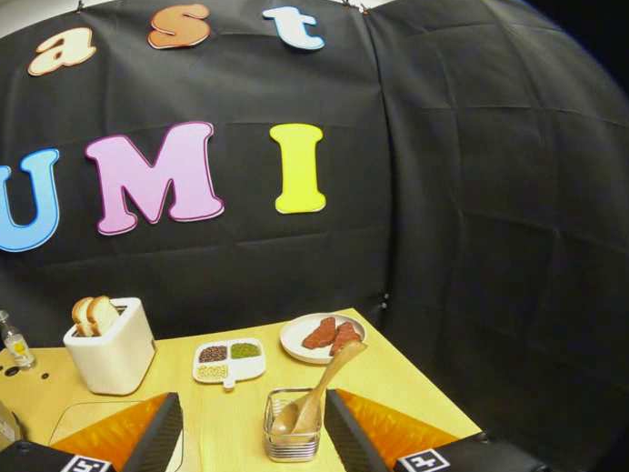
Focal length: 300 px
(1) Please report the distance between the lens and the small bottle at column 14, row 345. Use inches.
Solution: 14.8 inches
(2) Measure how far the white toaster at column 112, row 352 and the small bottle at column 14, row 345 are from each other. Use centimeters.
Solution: 36.4 centimeters
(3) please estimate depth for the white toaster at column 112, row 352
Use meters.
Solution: 0.399 meters
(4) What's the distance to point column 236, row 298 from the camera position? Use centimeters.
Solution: 83.3 centimeters
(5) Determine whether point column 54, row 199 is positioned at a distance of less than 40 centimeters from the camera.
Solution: no
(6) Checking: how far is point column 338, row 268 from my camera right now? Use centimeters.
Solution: 98.0 centimeters
